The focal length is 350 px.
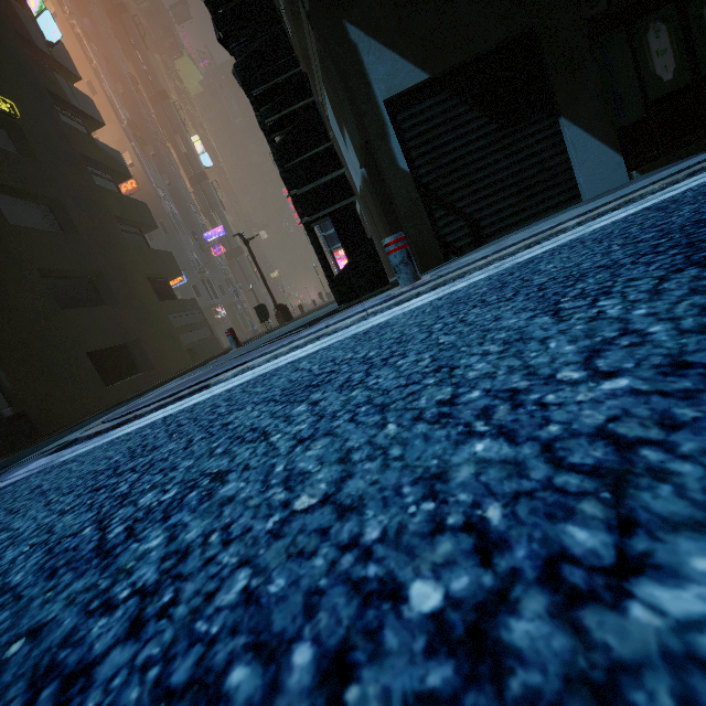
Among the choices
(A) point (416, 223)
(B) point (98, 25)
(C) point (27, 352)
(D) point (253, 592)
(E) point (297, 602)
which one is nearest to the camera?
(E) point (297, 602)

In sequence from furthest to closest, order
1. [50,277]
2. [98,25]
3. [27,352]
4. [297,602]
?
[98,25] > [50,277] > [27,352] > [297,602]

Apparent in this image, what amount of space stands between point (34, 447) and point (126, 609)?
8.10 meters

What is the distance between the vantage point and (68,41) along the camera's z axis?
2834 cm

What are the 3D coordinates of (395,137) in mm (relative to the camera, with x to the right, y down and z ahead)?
(629, -3193, 5227)

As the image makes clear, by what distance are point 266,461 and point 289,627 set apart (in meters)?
0.50

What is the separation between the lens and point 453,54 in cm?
501

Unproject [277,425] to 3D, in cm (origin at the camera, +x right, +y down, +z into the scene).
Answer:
(-24, 23, 111)

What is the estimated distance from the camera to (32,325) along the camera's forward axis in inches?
419

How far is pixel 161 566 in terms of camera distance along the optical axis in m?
0.60

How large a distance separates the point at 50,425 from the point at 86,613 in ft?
40.9

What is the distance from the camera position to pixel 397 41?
16.4ft

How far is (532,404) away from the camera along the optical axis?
1.93 ft

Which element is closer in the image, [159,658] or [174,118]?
[159,658]

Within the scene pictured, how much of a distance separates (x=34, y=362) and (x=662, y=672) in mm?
13759

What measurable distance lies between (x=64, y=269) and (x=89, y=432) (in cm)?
1251

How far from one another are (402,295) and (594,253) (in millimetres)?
2029

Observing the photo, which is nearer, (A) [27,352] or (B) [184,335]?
(A) [27,352]

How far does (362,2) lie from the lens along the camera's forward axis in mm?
4910

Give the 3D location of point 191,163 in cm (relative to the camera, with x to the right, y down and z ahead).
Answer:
(-1840, -2154, 4019)

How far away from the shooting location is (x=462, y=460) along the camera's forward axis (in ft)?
1.71

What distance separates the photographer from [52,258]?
1241 centimetres
